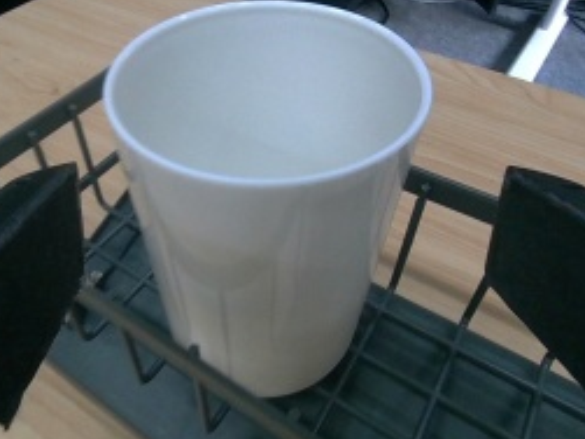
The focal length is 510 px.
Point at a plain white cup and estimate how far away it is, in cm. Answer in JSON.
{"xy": [266, 94], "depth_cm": 15.3}
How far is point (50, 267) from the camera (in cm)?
7.9
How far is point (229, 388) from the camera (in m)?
0.112
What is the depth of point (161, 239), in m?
0.115
